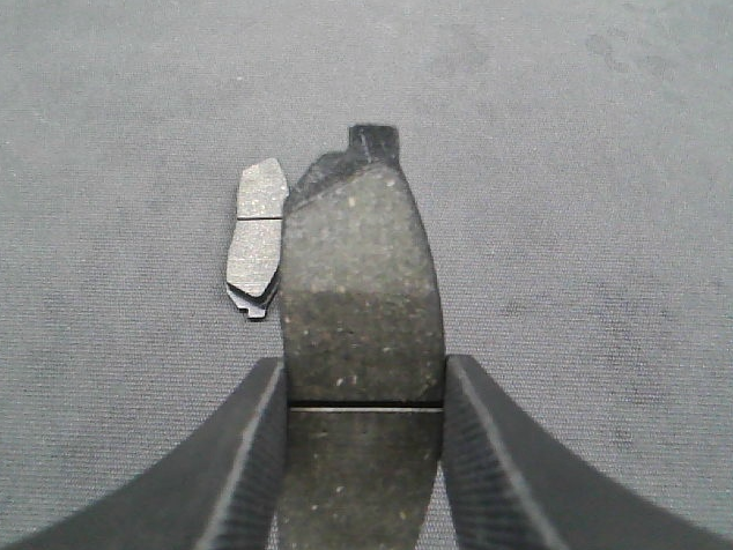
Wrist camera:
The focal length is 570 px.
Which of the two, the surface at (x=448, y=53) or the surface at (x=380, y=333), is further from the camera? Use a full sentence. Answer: Looking at the surface at (x=448, y=53) and the surface at (x=380, y=333), the one further back is the surface at (x=448, y=53).
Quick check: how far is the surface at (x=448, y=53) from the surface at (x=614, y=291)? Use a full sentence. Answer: A string stretched from the surface at (x=448, y=53) to the surface at (x=614, y=291) would measure 22.3 cm.
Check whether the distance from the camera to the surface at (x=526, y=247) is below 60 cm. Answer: Yep.
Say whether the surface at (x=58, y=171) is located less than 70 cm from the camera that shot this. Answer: Yep.
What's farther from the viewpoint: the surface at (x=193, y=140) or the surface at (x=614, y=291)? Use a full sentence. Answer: Of the surface at (x=193, y=140) and the surface at (x=614, y=291), the one sitting further away is the surface at (x=193, y=140).
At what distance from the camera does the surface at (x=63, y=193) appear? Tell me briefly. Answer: The surface at (x=63, y=193) sits 36.8 cm from the camera.
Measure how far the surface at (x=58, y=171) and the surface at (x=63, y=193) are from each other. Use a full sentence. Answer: As the crow flies, the surface at (x=58, y=171) to the surface at (x=63, y=193) is 2.0 cm.
